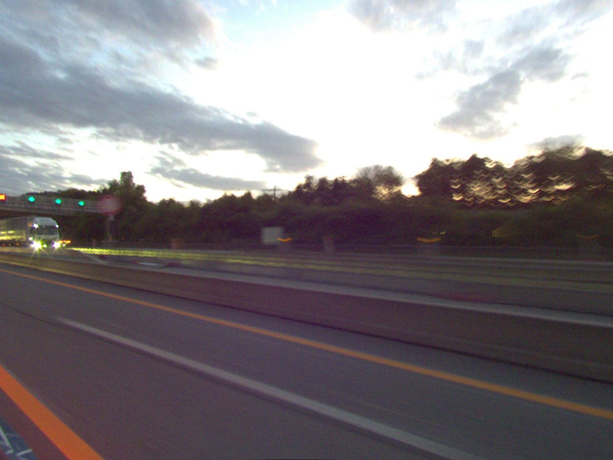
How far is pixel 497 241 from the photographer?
29.2 m

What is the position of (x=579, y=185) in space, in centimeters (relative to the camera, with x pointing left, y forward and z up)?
(-2817, 4018, 447)

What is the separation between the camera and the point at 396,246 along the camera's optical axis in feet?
110

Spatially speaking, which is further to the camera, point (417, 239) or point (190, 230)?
point (190, 230)

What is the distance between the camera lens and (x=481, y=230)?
3060 centimetres

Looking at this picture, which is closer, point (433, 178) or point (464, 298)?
point (464, 298)

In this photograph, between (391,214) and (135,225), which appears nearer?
(391,214)

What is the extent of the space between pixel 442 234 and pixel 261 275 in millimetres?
21690

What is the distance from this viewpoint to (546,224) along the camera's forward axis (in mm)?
28277

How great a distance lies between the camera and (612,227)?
26037 millimetres

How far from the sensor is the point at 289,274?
14075mm

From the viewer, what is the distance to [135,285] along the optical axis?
33.2 feet

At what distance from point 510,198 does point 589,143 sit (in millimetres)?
10455

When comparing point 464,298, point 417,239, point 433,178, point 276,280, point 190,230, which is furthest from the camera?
point 190,230

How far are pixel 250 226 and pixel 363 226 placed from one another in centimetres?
1647

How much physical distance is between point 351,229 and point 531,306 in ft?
98.4

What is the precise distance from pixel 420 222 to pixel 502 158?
70.7 ft

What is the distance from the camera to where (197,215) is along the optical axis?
174ft

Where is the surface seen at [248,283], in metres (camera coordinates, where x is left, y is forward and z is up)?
(1.76, 11.62, -1.59)

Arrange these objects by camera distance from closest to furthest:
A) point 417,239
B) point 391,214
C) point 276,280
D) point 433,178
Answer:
point 276,280 → point 417,239 → point 391,214 → point 433,178

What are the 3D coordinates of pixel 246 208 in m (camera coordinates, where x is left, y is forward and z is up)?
(8.05, 51.02, 2.76)

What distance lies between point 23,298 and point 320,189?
56848mm

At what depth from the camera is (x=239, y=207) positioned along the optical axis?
165 feet
